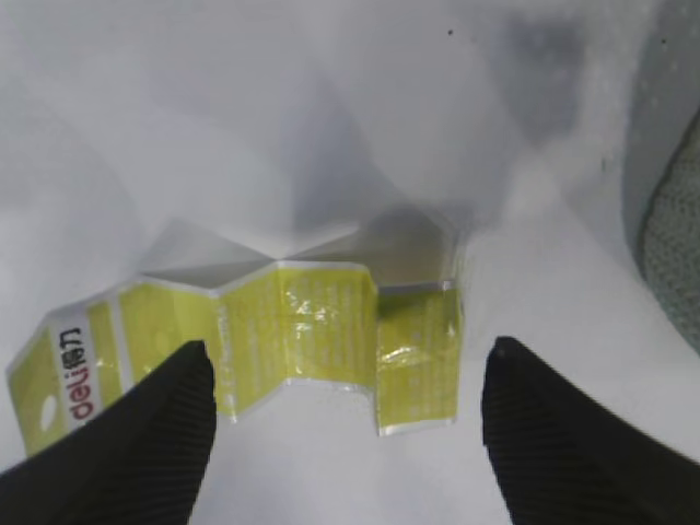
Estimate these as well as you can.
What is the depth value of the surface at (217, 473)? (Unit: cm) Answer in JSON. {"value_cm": 16.1}
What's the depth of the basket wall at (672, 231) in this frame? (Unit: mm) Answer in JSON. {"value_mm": 144}
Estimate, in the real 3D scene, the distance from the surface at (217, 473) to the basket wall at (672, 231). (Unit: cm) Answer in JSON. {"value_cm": 14.6}
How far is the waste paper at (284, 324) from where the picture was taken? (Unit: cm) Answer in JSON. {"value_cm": 15.0}
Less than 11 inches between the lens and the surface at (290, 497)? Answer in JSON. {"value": true}
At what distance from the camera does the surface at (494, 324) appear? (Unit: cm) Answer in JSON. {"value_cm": 16.5}
